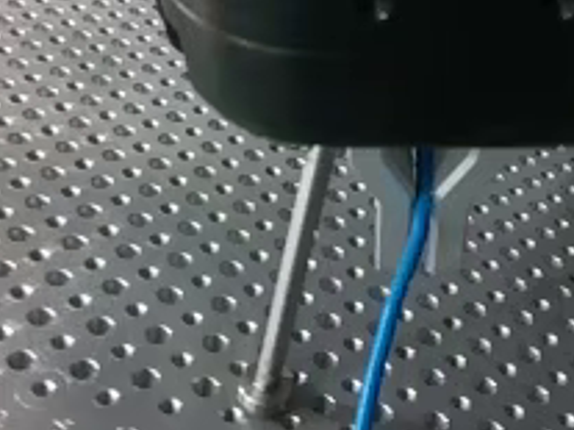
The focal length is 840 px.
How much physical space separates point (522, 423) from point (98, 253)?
16.9 centimetres

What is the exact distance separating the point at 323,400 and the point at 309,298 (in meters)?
0.05

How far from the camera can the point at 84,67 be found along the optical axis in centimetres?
43.5

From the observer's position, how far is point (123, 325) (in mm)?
302

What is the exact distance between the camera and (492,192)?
40.5 centimetres

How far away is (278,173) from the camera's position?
0.39 metres

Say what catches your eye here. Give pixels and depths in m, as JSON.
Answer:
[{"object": "slim upright metal post", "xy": [295, 256], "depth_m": 0.243}]

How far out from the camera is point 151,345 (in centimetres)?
29.7

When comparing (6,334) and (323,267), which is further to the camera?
(323,267)

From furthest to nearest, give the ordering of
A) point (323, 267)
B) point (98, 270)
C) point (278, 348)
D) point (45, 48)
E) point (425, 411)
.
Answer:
point (45, 48), point (323, 267), point (98, 270), point (425, 411), point (278, 348)

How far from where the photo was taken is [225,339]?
30.5cm

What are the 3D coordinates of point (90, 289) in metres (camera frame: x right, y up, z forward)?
(-0.071, -0.027, 0.313)

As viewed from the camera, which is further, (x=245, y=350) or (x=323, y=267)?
(x=323, y=267)

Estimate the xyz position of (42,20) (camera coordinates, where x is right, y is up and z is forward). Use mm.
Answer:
(-129, 103, 460)

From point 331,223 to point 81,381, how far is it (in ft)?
0.44

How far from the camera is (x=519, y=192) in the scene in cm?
40.9

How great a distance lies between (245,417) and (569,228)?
7.68 inches

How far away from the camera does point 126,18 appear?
0.48m
